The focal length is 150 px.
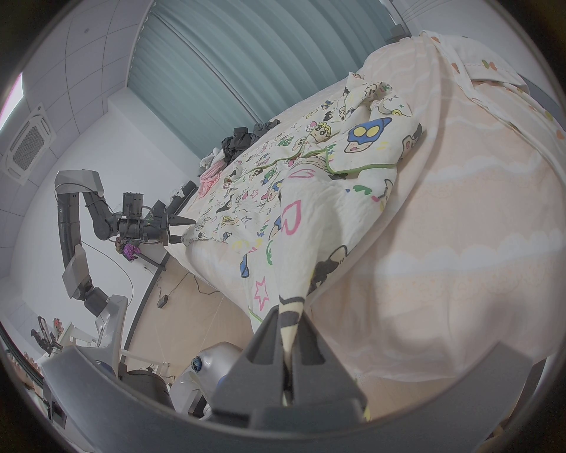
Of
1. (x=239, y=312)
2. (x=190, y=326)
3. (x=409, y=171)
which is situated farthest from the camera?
(x=190, y=326)

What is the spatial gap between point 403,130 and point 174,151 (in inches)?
126.58

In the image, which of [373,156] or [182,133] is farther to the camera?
[182,133]

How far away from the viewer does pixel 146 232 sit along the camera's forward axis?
0.310 metres

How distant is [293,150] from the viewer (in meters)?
0.307

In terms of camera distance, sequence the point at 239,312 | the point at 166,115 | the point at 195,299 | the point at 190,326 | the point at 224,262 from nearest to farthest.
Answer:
the point at 224,262 → the point at 239,312 → the point at 190,326 → the point at 195,299 → the point at 166,115

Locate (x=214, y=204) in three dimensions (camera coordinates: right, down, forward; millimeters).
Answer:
(-210, -70, 446)

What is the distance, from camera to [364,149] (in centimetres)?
12.4

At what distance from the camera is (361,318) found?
0.264ft

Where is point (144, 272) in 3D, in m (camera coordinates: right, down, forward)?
(-2.360, 0.776, 1.988)

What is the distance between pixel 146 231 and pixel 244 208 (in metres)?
0.286

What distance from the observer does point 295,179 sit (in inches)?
3.90

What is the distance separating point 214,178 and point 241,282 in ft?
2.640

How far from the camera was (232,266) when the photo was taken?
19.7 cm

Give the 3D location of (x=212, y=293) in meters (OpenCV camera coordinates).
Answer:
(-0.490, 0.464, 0.956)

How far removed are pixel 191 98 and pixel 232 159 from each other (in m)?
1.773

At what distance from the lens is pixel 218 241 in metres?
0.267

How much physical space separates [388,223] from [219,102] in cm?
231.4

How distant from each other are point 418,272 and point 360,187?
0.219 ft

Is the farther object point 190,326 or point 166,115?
point 166,115

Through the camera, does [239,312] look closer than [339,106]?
No

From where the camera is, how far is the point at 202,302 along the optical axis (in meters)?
0.965

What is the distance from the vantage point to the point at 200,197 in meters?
0.834
